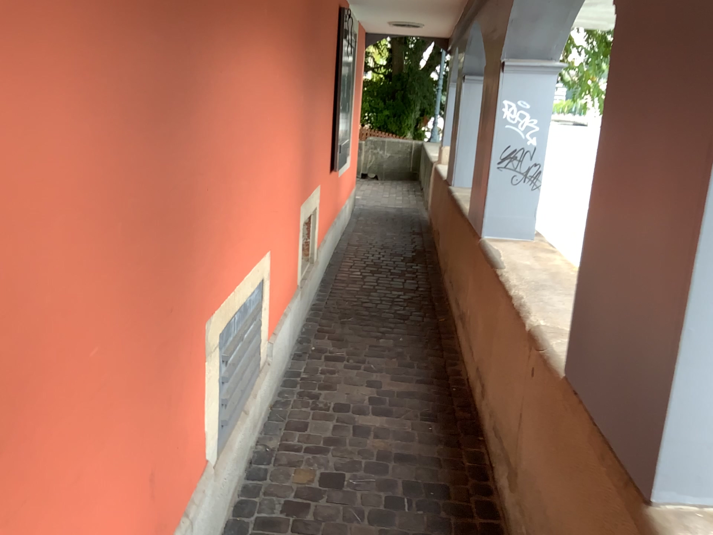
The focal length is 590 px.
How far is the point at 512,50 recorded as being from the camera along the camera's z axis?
3010 mm

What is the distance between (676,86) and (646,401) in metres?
0.58

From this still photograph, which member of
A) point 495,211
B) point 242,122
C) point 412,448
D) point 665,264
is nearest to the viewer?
point 665,264

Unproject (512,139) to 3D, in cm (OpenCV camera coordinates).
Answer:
(86, -68, 315)

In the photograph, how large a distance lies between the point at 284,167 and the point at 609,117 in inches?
68.0

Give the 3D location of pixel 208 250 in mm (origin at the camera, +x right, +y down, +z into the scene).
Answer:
(-404, -48, 1691)

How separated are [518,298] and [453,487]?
2.55 feet

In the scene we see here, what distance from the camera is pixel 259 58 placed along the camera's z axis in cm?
208

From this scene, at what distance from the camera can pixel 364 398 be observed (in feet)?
9.59

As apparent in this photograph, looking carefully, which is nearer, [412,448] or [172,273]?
[172,273]

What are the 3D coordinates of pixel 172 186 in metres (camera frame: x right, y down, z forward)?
(-0.41, -0.19, 1.36)

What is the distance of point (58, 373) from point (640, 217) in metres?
1.09

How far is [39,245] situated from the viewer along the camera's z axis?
2.72 feet

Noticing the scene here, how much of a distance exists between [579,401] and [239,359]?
123 centimetres

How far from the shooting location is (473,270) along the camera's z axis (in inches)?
126

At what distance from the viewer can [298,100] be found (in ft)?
10.2

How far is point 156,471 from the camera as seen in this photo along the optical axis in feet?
4.57

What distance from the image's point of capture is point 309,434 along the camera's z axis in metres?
2.57

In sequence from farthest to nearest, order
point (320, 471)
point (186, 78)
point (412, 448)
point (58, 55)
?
point (412, 448), point (320, 471), point (186, 78), point (58, 55)

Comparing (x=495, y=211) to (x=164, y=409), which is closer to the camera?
(x=164, y=409)

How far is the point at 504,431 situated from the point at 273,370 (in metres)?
1.26

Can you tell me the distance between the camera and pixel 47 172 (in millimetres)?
839

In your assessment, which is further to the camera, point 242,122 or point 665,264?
point 242,122
